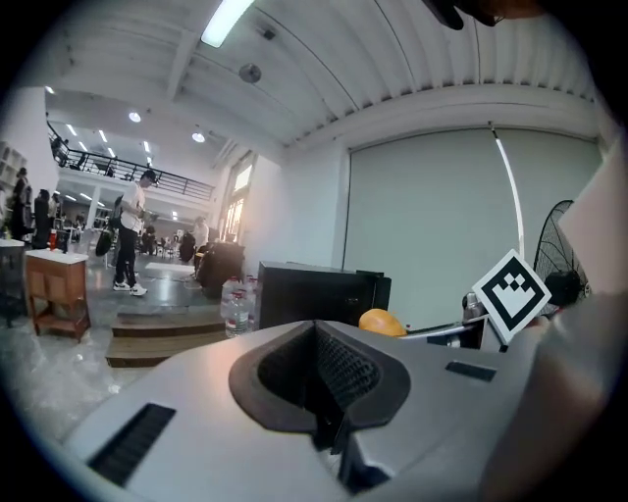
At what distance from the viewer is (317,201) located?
75.99 inches

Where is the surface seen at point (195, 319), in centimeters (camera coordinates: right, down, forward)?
(-140.9, 85.1, 140.7)

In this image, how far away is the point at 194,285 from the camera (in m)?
2.349

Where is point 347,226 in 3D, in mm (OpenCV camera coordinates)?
(429, -268, 1838)

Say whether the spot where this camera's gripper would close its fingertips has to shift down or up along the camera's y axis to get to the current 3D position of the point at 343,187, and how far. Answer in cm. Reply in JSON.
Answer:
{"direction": "up", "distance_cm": 84.2}

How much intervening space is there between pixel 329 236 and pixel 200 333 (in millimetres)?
1838

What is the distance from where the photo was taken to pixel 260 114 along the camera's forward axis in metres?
1.698

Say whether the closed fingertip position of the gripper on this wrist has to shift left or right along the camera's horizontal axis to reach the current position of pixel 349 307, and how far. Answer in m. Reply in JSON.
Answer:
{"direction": "right", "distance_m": 0.125}

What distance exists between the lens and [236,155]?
200.38 inches

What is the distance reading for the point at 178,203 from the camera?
4181 mm

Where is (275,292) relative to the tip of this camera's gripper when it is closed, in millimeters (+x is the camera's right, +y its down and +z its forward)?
(-119, 76, 305)

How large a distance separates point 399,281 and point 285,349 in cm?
160.6

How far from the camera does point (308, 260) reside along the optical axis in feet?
6.104

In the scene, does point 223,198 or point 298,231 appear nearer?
point 298,231

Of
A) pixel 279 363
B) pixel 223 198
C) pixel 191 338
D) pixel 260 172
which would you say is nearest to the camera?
pixel 279 363

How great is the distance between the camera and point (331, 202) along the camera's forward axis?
1.783 metres

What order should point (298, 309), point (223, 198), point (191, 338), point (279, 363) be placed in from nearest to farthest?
point (279, 363) < point (298, 309) < point (191, 338) < point (223, 198)

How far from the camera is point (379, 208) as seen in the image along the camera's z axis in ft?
5.311

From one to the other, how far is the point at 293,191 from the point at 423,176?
5.886 ft

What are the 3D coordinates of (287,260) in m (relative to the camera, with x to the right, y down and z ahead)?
(-0.369, 0.174, 2.109)

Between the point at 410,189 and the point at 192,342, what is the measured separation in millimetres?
2764

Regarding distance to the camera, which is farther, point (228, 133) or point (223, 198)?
point (223, 198)

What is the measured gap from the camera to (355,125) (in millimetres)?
1667

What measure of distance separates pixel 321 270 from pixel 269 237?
2149mm

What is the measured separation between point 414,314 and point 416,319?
0.174 feet

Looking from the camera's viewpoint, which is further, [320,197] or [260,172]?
[260,172]

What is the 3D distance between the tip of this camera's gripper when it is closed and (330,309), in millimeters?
410
